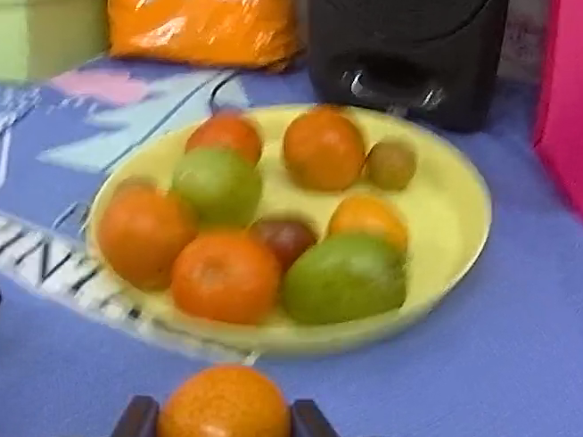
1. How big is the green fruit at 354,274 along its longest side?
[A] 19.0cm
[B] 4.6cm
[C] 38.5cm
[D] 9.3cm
B
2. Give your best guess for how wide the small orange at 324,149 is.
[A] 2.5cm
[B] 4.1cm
B
